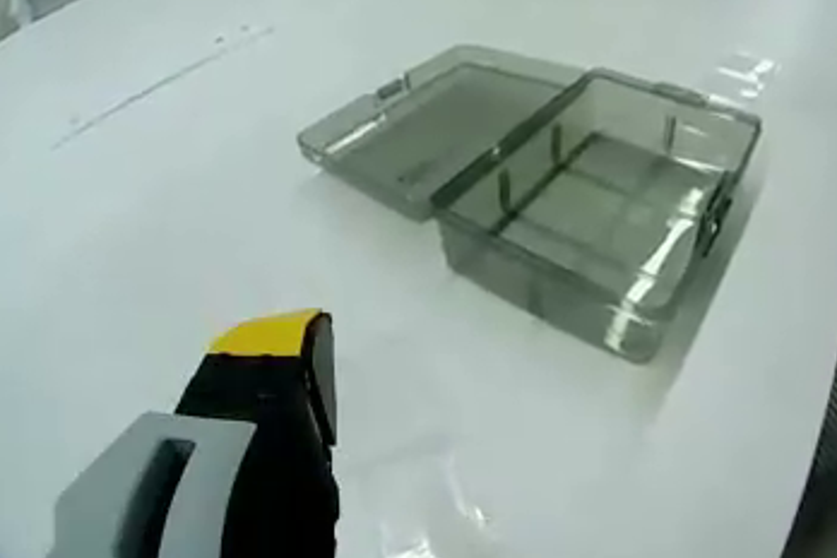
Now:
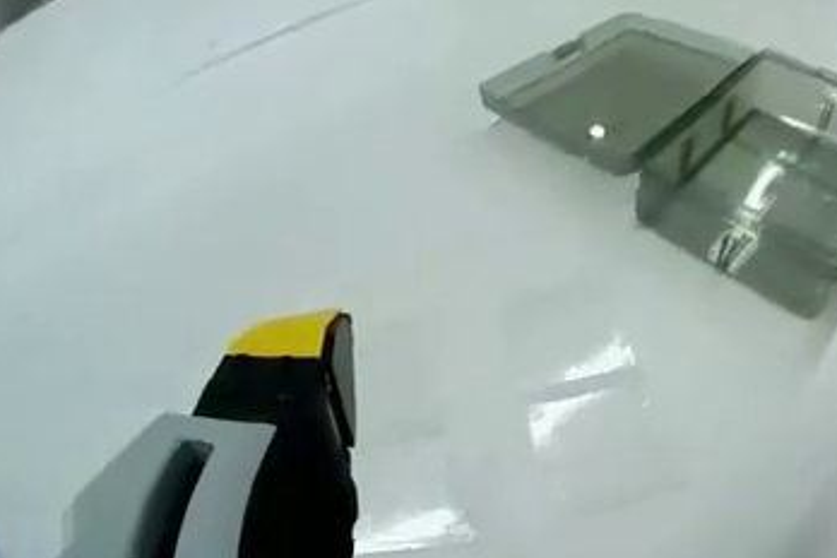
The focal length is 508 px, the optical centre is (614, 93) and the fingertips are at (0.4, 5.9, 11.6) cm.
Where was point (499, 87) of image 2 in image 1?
[317, 136]
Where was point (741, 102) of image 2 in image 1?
[574, 127]
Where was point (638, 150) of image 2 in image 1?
[436, 193]
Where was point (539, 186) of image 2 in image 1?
[358, 238]
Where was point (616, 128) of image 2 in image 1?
[424, 170]
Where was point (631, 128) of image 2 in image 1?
[438, 169]
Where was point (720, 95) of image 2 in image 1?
[542, 122]
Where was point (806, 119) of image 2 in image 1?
[650, 139]
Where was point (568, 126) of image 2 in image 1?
[388, 171]
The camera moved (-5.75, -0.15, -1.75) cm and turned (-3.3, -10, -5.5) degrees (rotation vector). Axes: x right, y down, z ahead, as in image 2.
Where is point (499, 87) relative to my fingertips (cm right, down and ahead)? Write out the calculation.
In image 1: (317, 136)
Lens distortion: too large to triangulate
Estimated depth ≈ 30.9 cm
Right of the camera ≈ -7.2 cm
Down from the camera ≈ -0.4 cm
From the fingertips = (right, down, depth) - fingertips = (-7.2, -0.4, 30.9) - (0.4, 5.9, 11.6) = (-7.6, -6.3, 19.3) cm
Would closing now pinch that exact spot? no
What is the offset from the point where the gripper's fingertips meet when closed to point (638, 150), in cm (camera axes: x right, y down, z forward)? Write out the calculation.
In image 1: (436, 193)
Lens distortion: too large to triangulate
Estimated depth ≈ 25.5 cm
Right of the camera = (x - centre x) × depth / focal length = (638 - 614) × 25.5 / 508 = 1.2 cm
Down from the camera = (y - centre y) × depth / focal length = (150 - 93) × 25.5 / 508 = 2.9 cm
From the fingertips = (right, down, depth) - fingertips = (1.2, 2.9, 25.5) - (0.4, 5.9, 11.6) = (0.8, -3.0, 13.9) cm
Would closing now pinch that exact spot? no
